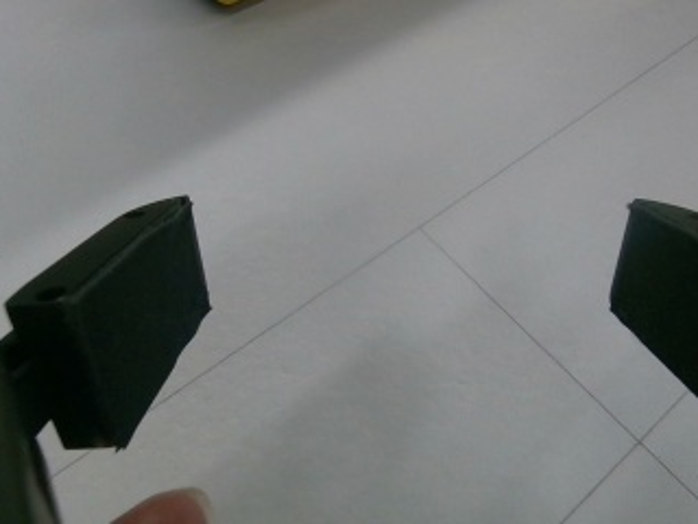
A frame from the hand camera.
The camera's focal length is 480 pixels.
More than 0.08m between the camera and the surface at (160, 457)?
Yes
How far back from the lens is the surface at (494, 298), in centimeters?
15.0cm, roughly.
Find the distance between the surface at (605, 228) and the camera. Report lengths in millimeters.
The surface at (605, 228) sits about 159mm away.
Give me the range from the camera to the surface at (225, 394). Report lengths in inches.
Around 5.6in.
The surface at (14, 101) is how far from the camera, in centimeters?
It's about 22.6cm away.
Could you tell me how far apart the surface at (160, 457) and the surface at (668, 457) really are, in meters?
Close to 0.139m.
